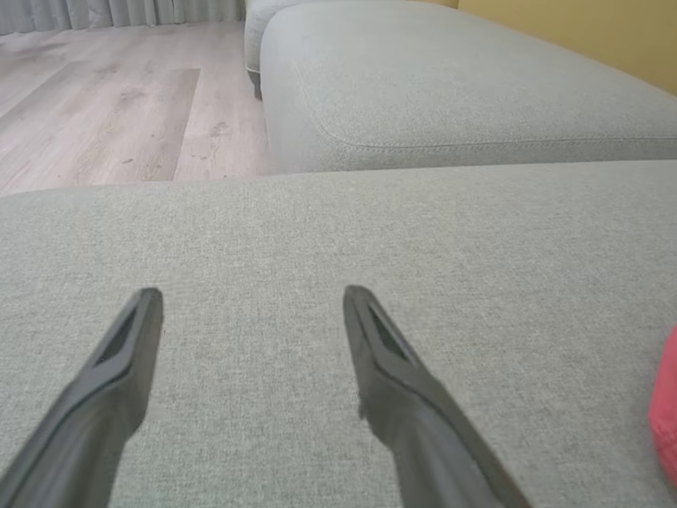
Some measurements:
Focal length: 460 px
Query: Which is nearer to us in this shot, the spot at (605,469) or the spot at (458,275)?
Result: spot at (605,469)
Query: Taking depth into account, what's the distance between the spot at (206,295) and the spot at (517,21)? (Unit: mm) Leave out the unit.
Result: 1230
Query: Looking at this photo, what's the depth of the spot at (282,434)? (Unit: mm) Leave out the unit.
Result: 182
